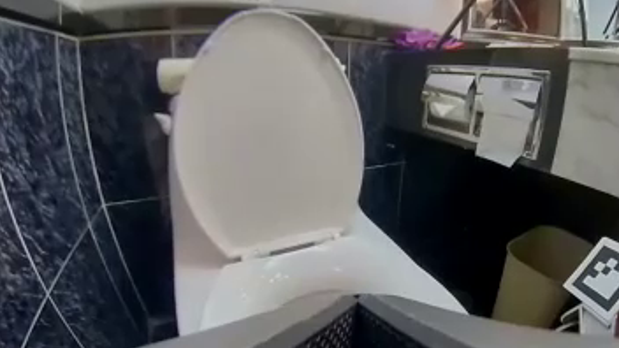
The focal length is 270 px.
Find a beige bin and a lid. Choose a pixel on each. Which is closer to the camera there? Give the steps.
Beige bin: pixel (544, 257), depth: about 72.0 cm
Lid: pixel (266, 113), depth: about 46.8 cm
Compare the depths: 46.8 < 72.0
Answer: lid
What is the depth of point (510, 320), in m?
0.611
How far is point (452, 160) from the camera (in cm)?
107.8
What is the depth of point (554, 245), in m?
0.693
